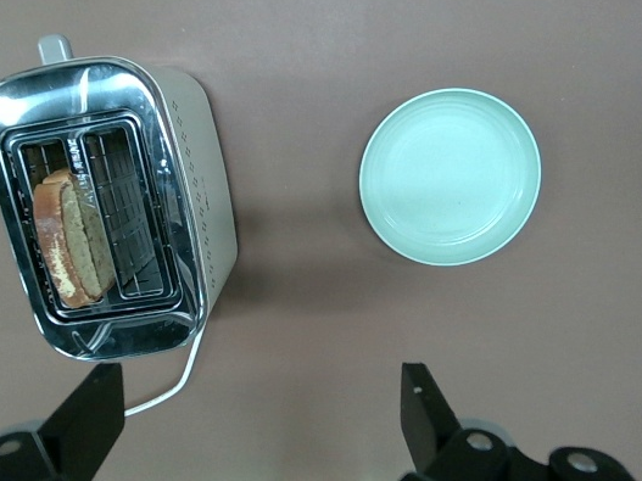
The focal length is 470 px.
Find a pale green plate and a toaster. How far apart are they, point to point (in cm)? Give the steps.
Pale green plate: at (451, 167), depth ≈ 53.3 cm
Toaster: at (128, 127), depth ≈ 36.0 cm
Offset in the image plane ≈ 30.5 cm
Depth offset = 53.3 − 36.0 = 17.3 cm
Distance = √(offset in the image plane² + depth offset²) = √(30.5² + 17.3²) = 35.1 cm
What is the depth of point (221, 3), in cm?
51.0
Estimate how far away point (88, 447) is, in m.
0.125
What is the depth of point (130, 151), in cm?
36.7
